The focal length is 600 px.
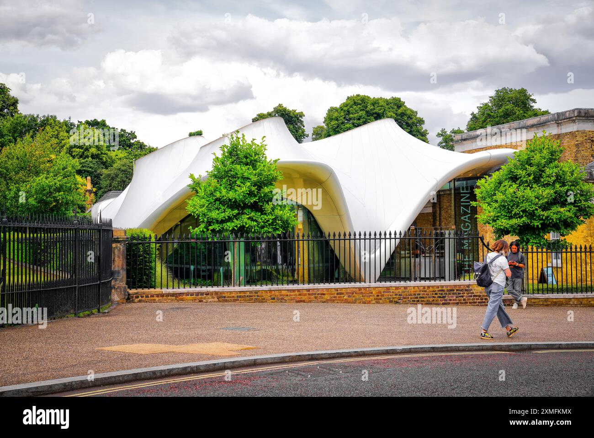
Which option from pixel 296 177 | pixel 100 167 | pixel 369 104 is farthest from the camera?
pixel 100 167

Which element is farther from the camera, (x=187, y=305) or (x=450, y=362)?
(x=187, y=305)

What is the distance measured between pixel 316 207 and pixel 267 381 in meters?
21.1

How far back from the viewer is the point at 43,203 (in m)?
32.4

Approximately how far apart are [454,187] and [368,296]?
58.4 ft

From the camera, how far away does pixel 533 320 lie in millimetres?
13766

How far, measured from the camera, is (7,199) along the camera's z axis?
112 ft

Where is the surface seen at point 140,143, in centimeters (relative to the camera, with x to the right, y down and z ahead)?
(-2079, -1005, 7969)

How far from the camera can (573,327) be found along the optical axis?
1226cm

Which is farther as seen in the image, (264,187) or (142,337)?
(264,187)

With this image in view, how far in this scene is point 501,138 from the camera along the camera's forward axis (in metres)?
36.7

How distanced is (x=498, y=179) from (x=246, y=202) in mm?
9541

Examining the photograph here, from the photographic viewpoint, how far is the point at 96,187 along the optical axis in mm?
68438

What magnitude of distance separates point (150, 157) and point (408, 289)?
1777 centimetres

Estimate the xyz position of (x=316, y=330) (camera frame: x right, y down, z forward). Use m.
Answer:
(0.36, 2.06, 11.04)

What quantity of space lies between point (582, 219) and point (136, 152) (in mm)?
61620

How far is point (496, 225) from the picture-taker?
21.4 metres

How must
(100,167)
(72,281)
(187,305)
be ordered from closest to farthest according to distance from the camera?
(72,281) < (187,305) < (100,167)

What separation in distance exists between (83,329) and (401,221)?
16.0 m

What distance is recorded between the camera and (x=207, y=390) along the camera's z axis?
252 inches

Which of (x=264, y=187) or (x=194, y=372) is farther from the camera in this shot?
(x=264, y=187)

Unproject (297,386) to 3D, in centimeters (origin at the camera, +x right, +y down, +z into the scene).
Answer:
(1, 183, 652)
